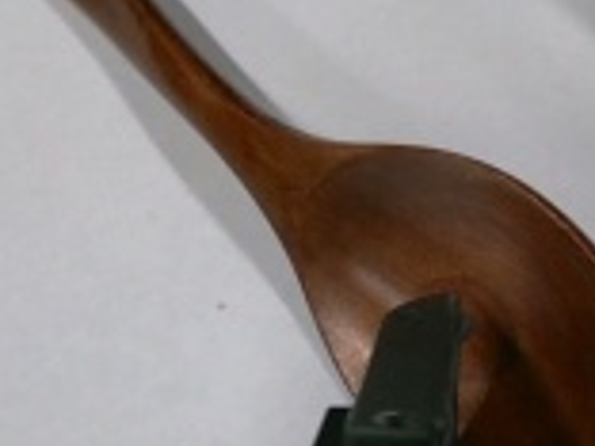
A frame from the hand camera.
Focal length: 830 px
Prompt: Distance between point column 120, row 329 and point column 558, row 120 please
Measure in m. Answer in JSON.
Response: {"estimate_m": 0.075}

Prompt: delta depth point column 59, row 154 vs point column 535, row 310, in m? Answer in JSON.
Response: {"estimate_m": 0.067}

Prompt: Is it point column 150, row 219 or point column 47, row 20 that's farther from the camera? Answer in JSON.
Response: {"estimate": "point column 47, row 20"}

